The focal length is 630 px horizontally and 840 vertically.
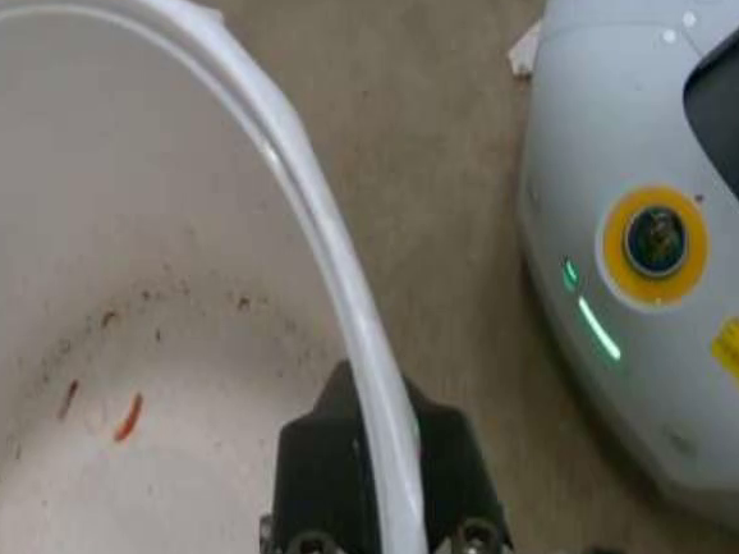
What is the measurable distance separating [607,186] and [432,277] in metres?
0.295

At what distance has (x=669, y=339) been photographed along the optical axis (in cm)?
55.4

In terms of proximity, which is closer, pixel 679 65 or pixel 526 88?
pixel 679 65

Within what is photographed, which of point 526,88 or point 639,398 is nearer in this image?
point 639,398

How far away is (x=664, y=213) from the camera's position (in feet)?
1.851

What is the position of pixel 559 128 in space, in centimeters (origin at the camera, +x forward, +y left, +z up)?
(63.2, -18.2, 10.5)

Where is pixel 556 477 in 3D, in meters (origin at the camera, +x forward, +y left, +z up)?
(0.749, -0.222, -0.181)

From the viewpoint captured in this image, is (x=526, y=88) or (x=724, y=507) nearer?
(x=724, y=507)

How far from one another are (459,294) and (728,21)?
361mm

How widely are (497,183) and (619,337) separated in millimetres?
314

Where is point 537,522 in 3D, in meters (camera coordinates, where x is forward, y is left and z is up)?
(0.739, -0.198, -0.219)

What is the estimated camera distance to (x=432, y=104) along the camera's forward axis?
0.918 metres

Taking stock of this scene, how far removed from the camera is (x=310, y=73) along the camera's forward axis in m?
0.976

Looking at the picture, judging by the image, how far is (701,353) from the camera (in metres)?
0.546

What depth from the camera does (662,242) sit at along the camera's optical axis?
0.559m

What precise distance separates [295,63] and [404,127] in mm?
198

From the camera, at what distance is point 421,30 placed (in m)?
0.957

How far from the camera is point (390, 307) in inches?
33.56

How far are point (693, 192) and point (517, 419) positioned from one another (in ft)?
0.969

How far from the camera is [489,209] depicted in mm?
859

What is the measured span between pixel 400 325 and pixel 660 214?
1.180 feet
